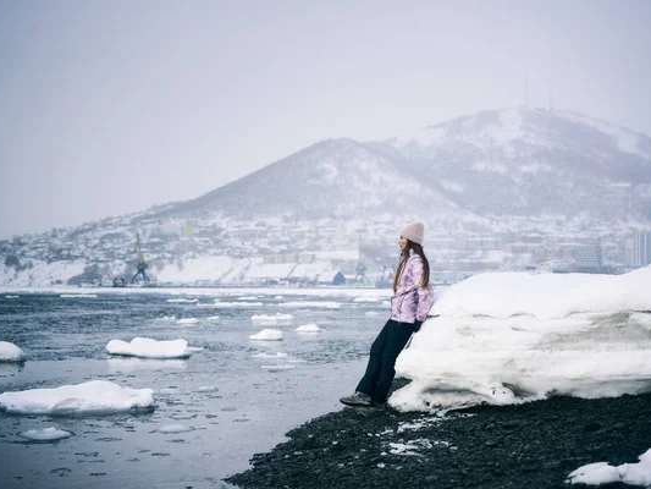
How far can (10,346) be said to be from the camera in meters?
19.7

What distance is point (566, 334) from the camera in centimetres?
947

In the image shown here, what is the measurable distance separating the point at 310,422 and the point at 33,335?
865 inches

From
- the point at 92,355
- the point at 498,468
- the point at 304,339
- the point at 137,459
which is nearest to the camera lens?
the point at 498,468

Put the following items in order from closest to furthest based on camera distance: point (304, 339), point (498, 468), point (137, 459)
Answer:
point (498, 468), point (137, 459), point (304, 339)

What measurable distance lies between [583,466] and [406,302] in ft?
12.8

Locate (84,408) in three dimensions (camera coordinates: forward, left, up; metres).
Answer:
(11.98, 3.89, -2.66)

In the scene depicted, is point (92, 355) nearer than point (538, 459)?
No

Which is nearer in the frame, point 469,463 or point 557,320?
point 469,463

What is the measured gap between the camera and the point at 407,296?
1022 cm

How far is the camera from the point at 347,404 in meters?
10.2

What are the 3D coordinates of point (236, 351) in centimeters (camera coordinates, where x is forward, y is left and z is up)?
(2320, 278, -334)

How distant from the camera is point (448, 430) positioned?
8.83m

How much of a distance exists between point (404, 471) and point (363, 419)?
2.41 meters

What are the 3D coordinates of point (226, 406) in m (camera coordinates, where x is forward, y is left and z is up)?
(12.81, 1.71, -2.79)

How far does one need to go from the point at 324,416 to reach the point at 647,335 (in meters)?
4.54

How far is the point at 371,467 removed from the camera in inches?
305

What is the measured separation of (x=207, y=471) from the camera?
8507 millimetres

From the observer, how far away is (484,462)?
24.4 ft

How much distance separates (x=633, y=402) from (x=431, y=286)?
3.04m

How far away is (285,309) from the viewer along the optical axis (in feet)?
194

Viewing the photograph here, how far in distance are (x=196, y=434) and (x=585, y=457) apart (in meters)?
5.54

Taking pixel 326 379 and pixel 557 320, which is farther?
pixel 326 379
